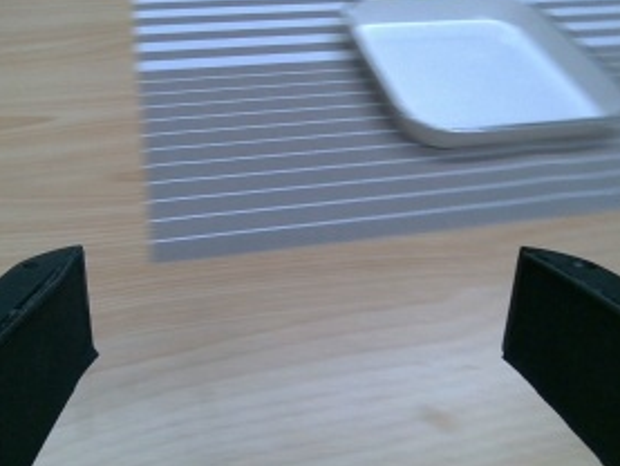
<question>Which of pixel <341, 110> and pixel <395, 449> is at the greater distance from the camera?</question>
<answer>pixel <341, 110></answer>
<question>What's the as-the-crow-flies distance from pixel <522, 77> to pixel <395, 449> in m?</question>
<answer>roughly 0.269 metres</answer>
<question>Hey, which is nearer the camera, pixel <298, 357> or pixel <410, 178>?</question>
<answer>pixel <298, 357></answer>
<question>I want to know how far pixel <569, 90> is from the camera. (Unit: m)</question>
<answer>roughly 0.337 metres</answer>
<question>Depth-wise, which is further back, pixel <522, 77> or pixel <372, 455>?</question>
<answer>pixel <522, 77></answer>
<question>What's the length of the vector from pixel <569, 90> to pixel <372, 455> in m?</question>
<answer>roughly 0.277 metres</answer>
